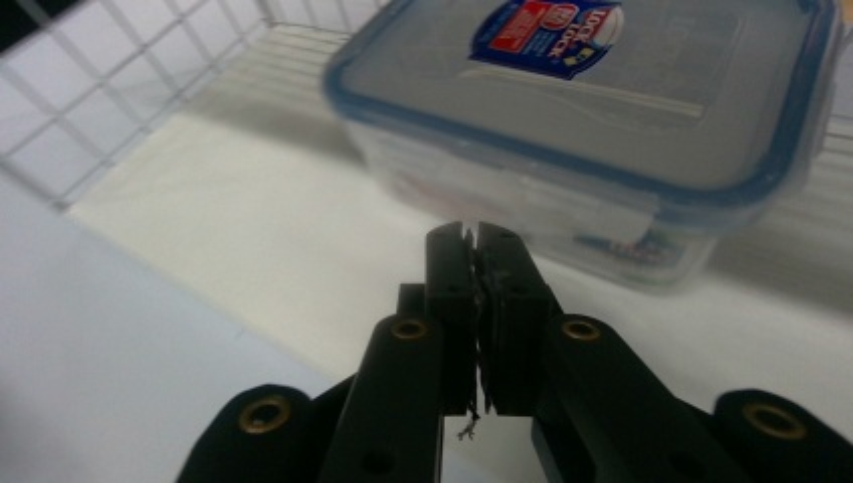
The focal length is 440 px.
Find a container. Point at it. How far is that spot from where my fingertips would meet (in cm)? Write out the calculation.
Where the fingertips would meet: at (460, 266), depth ≈ 11.2 cm
Container: at (606, 125), depth ≈ 10.0 cm
Ahead = object depth − fingertip depth = 10.0 − 11.2 = -1.2 cm
Right of the fingertips ≈ 3.3 cm
Down from the fingertips ≈ -3.3 cm
Distance = √(ahead² + right² + down²) = √((-1.2)² + 3.3² + (-3.3)²) = 4.8 cm
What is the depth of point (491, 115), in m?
0.109
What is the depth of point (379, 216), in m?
0.165
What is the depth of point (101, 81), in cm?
20.0
